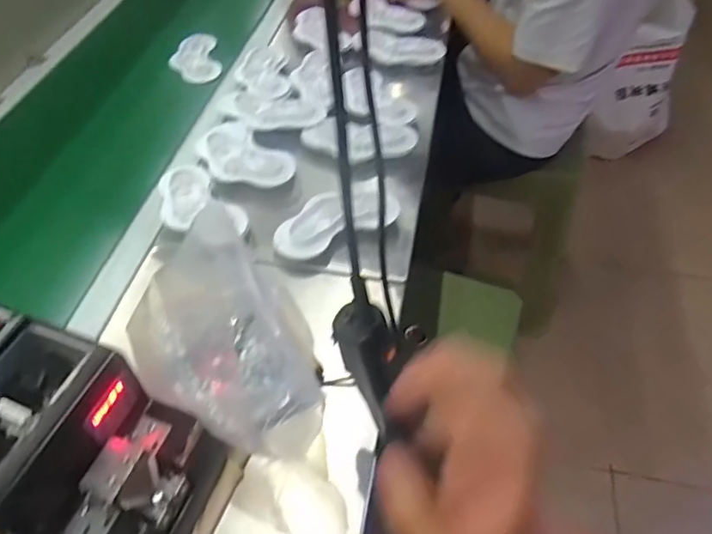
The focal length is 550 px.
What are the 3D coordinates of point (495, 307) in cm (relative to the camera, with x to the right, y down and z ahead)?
(23.1, 6.8, 92.4)

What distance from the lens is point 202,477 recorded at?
0.440 metres

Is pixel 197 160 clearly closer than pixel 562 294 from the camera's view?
Yes

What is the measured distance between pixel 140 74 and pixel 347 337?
0.745 meters

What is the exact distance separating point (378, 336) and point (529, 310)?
4.104 feet

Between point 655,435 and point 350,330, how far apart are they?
53.79 inches

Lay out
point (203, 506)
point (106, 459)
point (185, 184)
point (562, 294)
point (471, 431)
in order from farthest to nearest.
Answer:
1. point (562, 294)
2. point (185, 184)
3. point (203, 506)
4. point (106, 459)
5. point (471, 431)

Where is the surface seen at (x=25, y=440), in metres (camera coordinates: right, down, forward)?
(-0.204, 0.107, 0.327)

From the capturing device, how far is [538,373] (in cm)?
155.7

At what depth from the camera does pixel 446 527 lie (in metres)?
0.286

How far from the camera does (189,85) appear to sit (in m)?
0.888

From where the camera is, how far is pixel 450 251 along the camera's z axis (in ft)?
5.651

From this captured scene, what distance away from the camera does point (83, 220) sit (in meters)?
0.735

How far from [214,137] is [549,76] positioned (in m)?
0.576

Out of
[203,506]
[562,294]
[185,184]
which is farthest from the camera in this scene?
[562,294]

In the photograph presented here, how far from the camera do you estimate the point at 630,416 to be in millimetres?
1464

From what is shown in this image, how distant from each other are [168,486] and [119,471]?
4.2cm

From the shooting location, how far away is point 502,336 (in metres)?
0.917

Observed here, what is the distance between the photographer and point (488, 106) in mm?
1101

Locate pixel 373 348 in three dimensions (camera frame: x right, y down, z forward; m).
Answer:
(0.012, 0.056, 0.374)

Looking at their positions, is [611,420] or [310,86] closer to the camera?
[310,86]

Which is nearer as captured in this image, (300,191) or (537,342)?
(300,191)

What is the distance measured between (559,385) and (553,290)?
10.91 inches
